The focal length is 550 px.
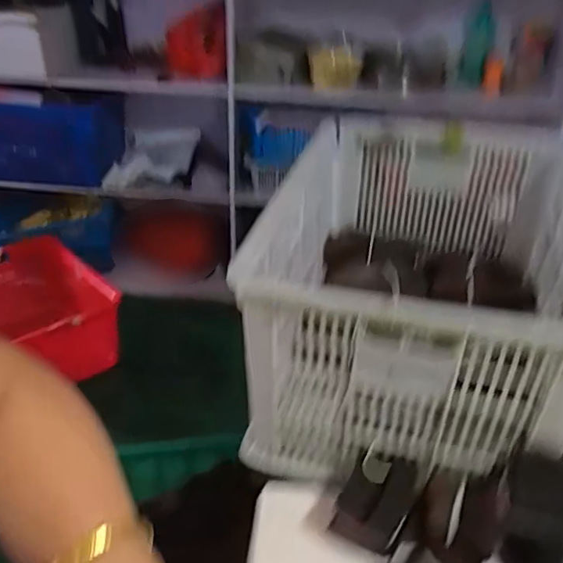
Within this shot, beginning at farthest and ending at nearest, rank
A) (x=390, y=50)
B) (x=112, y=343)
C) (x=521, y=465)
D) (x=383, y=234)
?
1. (x=390, y=50)
2. (x=112, y=343)
3. (x=383, y=234)
4. (x=521, y=465)

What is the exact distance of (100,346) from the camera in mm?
1903

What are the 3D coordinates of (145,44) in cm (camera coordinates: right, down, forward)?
(-52.5, -90.4, 218.4)

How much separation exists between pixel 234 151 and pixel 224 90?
9.03 inches

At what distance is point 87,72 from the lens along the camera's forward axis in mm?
2224

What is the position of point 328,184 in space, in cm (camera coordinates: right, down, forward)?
(9.1, -19.0, 110.6)

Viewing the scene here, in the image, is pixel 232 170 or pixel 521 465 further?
pixel 232 170

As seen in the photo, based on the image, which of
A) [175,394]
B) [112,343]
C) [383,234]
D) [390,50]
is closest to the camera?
[383,234]

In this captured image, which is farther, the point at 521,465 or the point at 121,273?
the point at 121,273

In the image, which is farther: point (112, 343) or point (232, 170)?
point (232, 170)

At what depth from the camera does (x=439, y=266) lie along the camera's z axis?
40.53 inches

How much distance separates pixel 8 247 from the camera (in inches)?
84.53

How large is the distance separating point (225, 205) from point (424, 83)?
0.889 m

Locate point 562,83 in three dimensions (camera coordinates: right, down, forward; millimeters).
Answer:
(966, -676, 1974)

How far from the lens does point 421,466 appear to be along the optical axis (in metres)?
0.657

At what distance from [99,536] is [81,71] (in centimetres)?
227.4

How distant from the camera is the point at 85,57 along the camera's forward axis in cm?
226.5

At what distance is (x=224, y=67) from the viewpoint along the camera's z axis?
2.151m

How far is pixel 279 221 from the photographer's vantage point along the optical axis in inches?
31.43

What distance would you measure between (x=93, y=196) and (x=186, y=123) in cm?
48.9

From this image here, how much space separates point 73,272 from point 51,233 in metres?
0.302

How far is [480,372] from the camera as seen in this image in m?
0.587

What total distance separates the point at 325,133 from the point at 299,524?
2.290 feet
